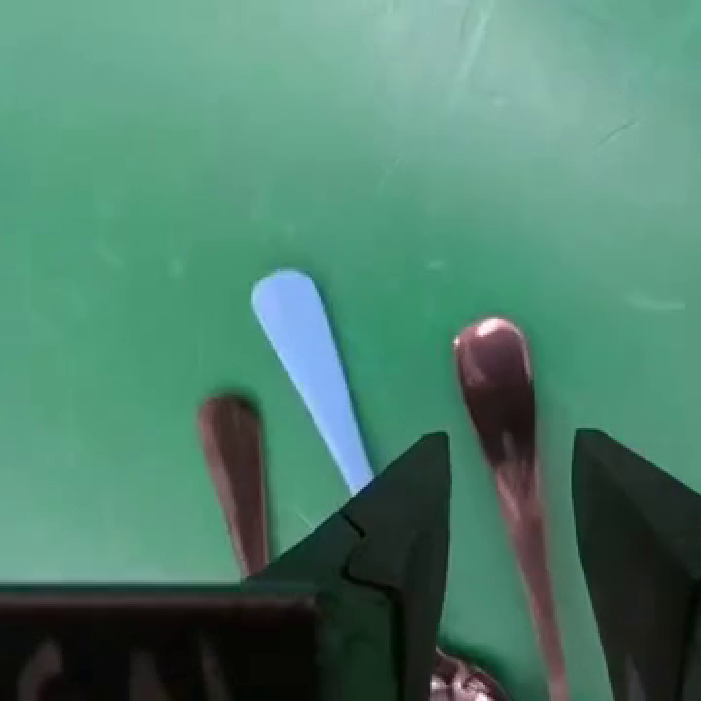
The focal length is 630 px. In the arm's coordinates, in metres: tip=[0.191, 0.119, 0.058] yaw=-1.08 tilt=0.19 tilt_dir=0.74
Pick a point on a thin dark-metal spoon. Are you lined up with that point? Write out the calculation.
Thin dark-metal spoon: at (489, 343)
Where the gripper would land: (490, 372)
Gap right in the picture ≈ 0.000 m
Gap up in the picture ≈ 0.009 m
Picture right, in the arm's axes = (cos(yaw), sin(yaw)) = (cos(-1.08), sin(-1.08)) = (0.471, -0.882)
Picture up, in the arm's axes = (-sin(yaw), cos(yaw)) = (0.882, 0.471)
Move = gap right * picture right + gap up * picture up = 0.000 * (0.471, -0.882) + 0.009 * (0.882, 0.471) = (0.008, 0.004) m
Goal = tip + move = (0.191, 0.119) + (0.008, 0.004) = (0.199, 0.123) m
Distance to move = sqrt(0.008^2 + 0.004^2) = 0.009 m
Lined up (within 0.02 m)? 0.009 < 0.02, so yes
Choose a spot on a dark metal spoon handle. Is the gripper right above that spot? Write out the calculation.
Dark metal spoon handle: at (230, 441)
Where the gripper would land: (490, 372)
Gap right in the picture ≈ -0.075 m
Gap up in the picture ≈ -0.021 m
Picture right, in the arm's axes = (cos(yaw), sin(yaw)) = (cos(-1.08), sin(-1.08)) = (0.471, -0.882)
Picture up, in the arm's axes = (-sin(yaw), cos(yaw)) = (0.882, 0.471)
Move = gap right * picture right + gap up * picture up = -0.075 * (0.471, -0.882) + (-0.021) * (0.882, 0.471) = (-0.054, 0.056) m
Goal = tip + move = (0.191, 0.119) + (-0.054, 0.056) = (0.137, 0.175) m
Distance to move = sqrt((-0.054)^2 + 0.056^2) = 0.078 m
Lined up (within 0.02 m)? 0.078 >= 0.02, so no
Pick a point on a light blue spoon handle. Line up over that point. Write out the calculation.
Light blue spoon handle: at (287, 302)
Where the gripper would land: (490, 372)
Gap right in the picture ≈ -0.058 m
Gap up in the picture ≈ 0.019 m
Picture right, in the arm's axes = (cos(yaw), sin(yaw)) = (cos(-1.08), sin(-1.08)) = (0.471, -0.882)
Picture up, in the arm's axes = (-sin(yaw), cos(yaw)) = (0.882, 0.471)
Move = gap right * picture right + gap up * picture up = -0.058 * (0.471, -0.882) + 0.019 * (0.882, 0.471) = (-0.011, 0.060) m
Goal = tip + move = (0.191, 0.119) + (-0.011, 0.060) = (0.180, 0.179) m
Distance to move = sqrt((-0.011)^2 + 0.060^2) = 0.061 m
Lined up before the move (within 0.02 m)? 0.061 >= 0.02, so no
